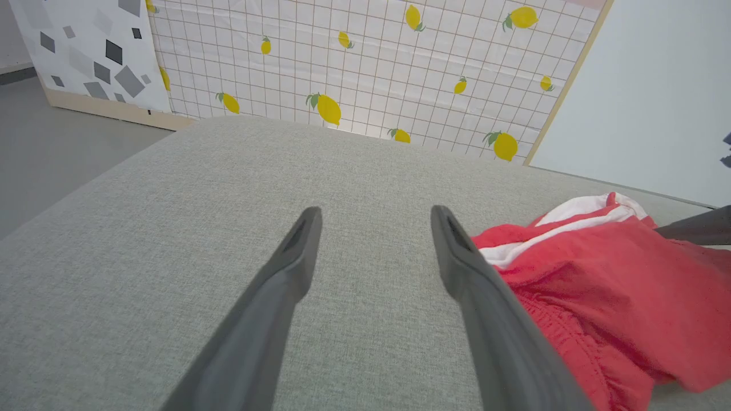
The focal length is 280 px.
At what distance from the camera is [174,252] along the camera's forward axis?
199 millimetres

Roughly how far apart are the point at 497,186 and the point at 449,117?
1.918ft

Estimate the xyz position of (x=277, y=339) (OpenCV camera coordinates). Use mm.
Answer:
(-21, 35, 66)

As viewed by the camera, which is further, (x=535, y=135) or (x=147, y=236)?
(x=535, y=135)

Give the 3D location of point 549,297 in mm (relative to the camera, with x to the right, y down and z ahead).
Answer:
(114, 64, 167)

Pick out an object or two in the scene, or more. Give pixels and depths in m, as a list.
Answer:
- pale wall (657, 85): 0.855 m
- garment (599, 274): 0.155 m
- lemon-patterned panel (372, 63): 0.807 m

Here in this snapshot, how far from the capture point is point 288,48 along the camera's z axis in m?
0.810

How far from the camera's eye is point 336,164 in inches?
12.69

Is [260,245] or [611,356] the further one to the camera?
[260,245]

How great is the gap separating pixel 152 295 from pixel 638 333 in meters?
0.282

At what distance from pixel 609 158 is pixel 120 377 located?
1.399m

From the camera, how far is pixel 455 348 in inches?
6.66

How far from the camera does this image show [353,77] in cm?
83.4

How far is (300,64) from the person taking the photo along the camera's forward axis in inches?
32.76

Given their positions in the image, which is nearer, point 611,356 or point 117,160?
point 611,356

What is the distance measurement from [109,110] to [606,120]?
1818mm

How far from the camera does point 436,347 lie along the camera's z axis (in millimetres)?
168

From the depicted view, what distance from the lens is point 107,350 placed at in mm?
145
